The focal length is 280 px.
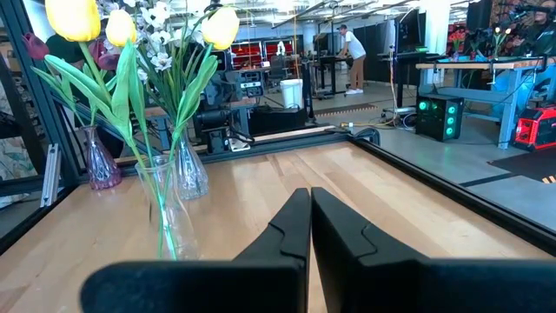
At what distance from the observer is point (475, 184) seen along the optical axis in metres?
2.168

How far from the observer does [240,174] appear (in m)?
0.630

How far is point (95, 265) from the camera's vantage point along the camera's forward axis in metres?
0.374

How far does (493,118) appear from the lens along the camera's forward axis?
290.9 cm

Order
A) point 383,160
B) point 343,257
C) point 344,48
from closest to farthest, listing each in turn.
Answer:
point 343,257 < point 383,160 < point 344,48

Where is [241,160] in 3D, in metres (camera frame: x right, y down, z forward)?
(-0.088, 0.015, 0.719)

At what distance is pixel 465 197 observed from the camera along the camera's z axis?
429mm

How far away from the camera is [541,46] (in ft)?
8.808

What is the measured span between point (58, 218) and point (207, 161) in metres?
0.329

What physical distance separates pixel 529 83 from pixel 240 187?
3356 mm

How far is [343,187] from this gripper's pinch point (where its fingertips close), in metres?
0.433

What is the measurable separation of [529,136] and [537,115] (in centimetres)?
20.5

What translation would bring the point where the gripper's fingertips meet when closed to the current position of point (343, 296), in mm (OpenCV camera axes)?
(6, 17, -39)

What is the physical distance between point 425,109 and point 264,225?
3.540 meters

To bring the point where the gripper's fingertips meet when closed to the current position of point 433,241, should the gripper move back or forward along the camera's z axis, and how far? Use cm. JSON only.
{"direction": "forward", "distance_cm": 25.0}

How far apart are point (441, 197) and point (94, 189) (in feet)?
2.293

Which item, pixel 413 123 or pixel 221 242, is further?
pixel 413 123

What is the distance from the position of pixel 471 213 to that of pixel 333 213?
42.3 centimetres

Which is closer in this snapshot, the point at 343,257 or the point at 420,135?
the point at 343,257

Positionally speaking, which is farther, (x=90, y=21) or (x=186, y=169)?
(x=186, y=169)

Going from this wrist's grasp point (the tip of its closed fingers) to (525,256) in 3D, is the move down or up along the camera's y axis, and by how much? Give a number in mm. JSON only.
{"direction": "down", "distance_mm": 97}

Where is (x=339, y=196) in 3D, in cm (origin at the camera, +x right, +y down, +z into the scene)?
(10.9, 7.3, 49.4)

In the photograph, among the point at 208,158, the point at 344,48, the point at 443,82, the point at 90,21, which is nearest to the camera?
the point at 90,21

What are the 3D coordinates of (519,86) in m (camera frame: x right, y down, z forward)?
(2.281, -0.637, 2.646)

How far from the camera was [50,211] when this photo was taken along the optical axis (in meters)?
0.542

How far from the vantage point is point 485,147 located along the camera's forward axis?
2865mm

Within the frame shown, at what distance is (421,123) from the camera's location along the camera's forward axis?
3468 millimetres
